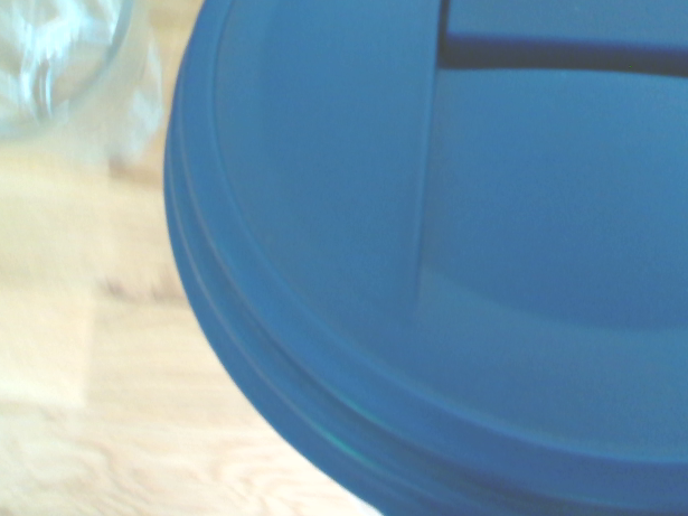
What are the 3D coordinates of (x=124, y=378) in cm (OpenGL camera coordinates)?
(-11.1, -6.1, -34.7)

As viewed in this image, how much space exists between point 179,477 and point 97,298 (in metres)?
0.101

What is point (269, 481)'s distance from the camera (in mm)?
358

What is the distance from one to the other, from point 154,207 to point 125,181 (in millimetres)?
19

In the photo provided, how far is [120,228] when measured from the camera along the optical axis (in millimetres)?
345

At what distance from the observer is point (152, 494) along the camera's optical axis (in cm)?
35.1

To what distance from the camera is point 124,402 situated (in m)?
0.348

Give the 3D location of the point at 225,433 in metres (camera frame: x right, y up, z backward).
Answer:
(-0.062, -0.092, -0.355)

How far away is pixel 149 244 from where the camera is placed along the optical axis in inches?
13.64

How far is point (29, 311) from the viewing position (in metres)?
0.340

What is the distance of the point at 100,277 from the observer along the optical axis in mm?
344

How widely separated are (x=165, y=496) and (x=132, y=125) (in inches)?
7.48

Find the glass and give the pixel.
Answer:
(53, 59)

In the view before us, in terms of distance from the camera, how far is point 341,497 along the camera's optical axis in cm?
36.1

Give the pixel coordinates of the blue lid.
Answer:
(455, 252)

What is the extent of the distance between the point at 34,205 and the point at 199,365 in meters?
0.114
